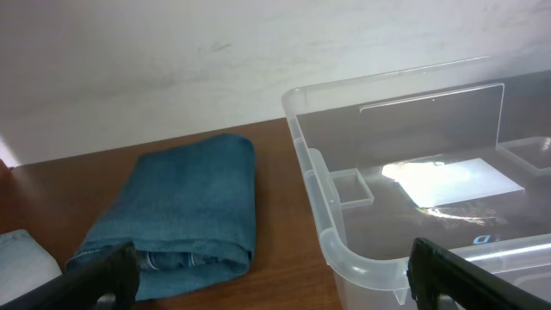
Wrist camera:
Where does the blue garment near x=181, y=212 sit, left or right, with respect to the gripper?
left
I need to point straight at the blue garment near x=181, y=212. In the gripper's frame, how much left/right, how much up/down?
4.2 in left; 4.9 in down
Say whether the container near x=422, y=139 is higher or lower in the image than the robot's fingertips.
higher
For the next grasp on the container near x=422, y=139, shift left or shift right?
right
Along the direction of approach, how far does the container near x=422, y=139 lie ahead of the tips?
11.5 in
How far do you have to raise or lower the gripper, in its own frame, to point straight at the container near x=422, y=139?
3.1 in down
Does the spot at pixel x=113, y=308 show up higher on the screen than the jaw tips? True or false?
false
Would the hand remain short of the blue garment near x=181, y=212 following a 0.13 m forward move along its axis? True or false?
true
